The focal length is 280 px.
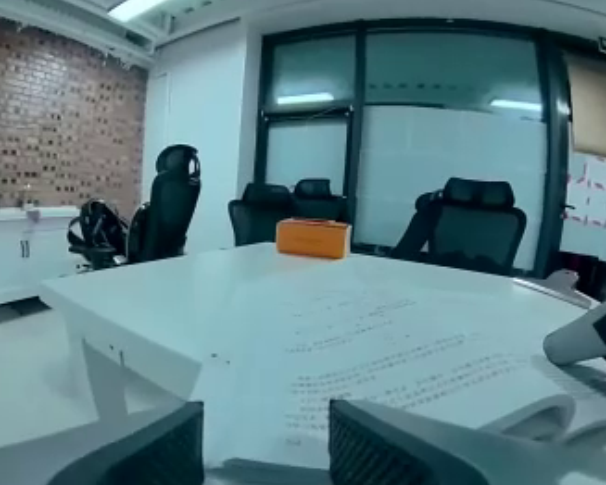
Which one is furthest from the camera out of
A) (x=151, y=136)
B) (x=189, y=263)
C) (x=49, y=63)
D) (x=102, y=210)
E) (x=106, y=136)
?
(x=151, y=136)

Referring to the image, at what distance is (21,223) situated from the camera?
1.36m

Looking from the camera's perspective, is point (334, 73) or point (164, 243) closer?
point (164, 243)

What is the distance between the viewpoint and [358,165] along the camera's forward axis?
2.35 meters

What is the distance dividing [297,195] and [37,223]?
202.5 centimetres

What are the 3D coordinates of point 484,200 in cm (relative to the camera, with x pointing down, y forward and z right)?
(-22.3, 132.6, 92.4)

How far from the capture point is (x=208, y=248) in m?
2.56

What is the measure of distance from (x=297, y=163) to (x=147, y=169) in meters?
1.67

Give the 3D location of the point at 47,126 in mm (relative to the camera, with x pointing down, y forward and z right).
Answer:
(-1070, 1746, -2138)

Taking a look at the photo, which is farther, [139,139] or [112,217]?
[139,139]

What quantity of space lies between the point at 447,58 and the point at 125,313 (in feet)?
9.17

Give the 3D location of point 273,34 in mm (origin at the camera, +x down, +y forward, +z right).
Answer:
(-2058, 2433, -236)

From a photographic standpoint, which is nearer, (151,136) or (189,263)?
(189,263)

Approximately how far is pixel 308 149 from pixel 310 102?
16.82 inches

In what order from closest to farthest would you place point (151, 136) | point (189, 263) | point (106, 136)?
point (189, 263), point (106, 136), point (151, 136)

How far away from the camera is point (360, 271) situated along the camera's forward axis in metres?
0.49

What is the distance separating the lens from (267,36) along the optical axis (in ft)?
8.03

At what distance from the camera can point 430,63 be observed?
6.868 feet

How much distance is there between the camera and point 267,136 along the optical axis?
2596mm

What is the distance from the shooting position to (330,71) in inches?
92.99

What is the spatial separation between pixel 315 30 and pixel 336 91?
0.66 meters

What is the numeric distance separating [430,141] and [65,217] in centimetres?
289.9

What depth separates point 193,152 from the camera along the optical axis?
4.228 feet
